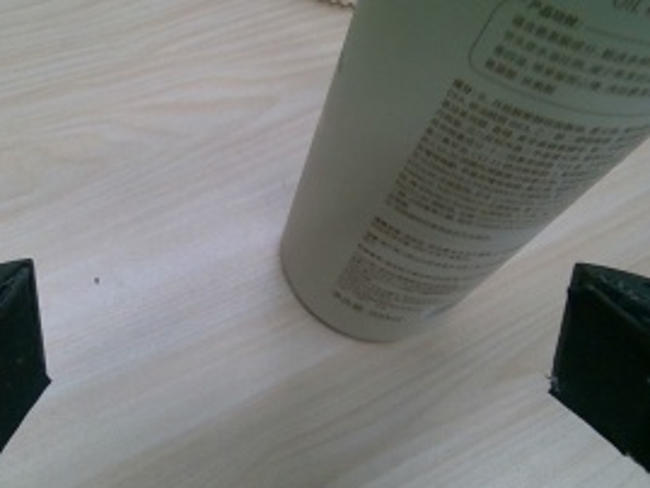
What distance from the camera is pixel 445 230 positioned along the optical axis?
5.76 inches

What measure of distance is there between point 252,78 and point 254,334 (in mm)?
146

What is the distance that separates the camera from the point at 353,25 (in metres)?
0.137

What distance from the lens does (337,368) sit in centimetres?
21.1

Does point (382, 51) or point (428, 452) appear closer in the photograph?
point (382, 51)

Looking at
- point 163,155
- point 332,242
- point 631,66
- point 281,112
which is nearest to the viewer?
point 631,66

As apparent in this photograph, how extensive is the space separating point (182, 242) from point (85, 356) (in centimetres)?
6.2

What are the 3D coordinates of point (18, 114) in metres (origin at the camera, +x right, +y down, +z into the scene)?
(-0.148, -0.063, 0.235)

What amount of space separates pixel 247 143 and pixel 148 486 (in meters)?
0.160

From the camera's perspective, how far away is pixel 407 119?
0.415 ft

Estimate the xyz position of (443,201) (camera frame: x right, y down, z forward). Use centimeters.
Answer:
(2.9, -1.1, 13.8)

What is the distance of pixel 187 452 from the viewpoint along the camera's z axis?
181 millimetres

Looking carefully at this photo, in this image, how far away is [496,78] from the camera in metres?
0.108

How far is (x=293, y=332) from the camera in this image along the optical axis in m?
0.214

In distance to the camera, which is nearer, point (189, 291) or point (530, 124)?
point (530, 124)

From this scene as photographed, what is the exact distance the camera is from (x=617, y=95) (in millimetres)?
106

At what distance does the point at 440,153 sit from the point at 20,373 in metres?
0.099

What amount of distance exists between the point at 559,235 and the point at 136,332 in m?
0.205

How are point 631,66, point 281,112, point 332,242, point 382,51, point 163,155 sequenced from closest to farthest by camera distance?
point 631,66 → point 382,51 → point 332,242 → point 163,155 → point 281,112

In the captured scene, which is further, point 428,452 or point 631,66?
point 428,452

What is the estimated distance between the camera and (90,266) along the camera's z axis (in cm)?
20.6

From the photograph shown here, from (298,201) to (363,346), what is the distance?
2.65 inches

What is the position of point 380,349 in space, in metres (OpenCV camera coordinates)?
(0.022, 0.043, 0.219)
